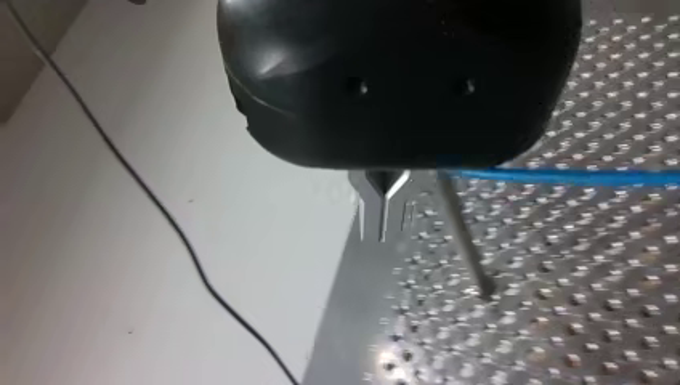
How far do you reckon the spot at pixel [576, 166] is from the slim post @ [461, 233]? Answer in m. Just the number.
0.149
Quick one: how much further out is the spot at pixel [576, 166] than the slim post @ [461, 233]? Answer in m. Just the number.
0.093
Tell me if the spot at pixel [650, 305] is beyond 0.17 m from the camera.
yes
